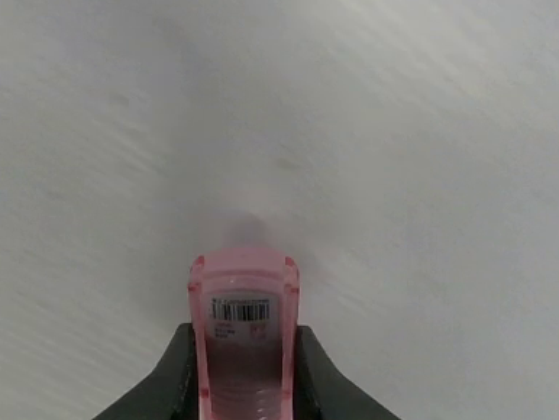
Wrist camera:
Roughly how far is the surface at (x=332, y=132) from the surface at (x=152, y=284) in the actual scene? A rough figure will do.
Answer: 6 cm.
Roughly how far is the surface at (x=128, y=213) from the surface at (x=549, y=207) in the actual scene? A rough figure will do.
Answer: 11 cm.
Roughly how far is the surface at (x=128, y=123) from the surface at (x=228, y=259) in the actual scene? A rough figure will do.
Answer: 4 cm.
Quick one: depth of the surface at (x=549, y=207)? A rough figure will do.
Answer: 15 cm.
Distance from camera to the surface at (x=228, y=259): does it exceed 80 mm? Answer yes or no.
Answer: Yes.
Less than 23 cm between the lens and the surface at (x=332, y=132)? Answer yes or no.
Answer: Yes.
